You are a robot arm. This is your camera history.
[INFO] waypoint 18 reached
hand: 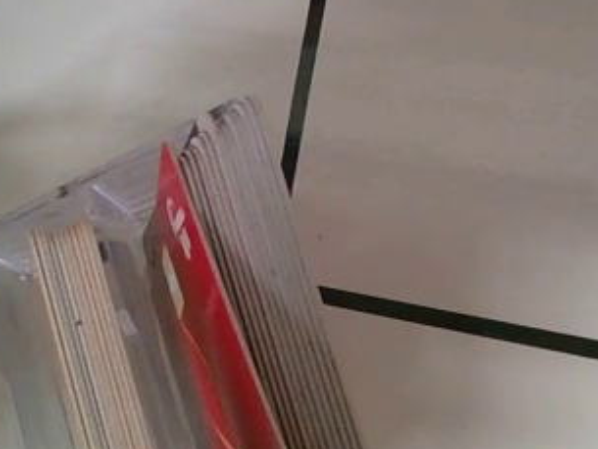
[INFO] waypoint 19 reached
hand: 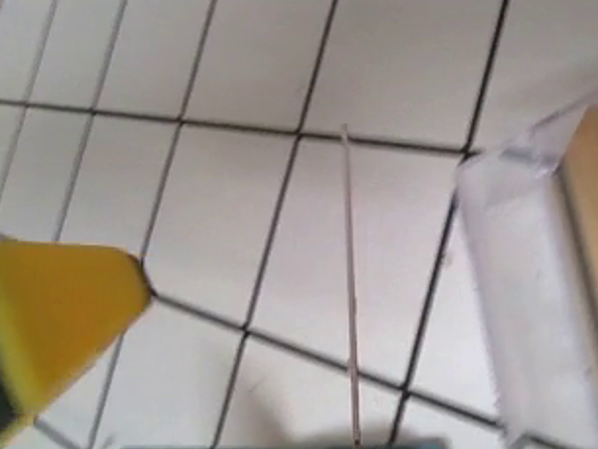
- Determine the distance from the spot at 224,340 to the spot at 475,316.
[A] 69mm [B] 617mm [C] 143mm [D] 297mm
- [C] 143mm
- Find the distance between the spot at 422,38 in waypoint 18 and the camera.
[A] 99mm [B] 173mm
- [B] 173mm
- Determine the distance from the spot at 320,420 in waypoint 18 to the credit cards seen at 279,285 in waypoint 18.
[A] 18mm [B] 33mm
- [A] 18mm
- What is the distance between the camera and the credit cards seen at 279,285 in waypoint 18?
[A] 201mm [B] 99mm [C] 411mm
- [B] 99mm
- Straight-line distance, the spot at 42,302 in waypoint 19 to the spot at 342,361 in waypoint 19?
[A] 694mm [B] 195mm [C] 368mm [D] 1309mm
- [B] 195mm
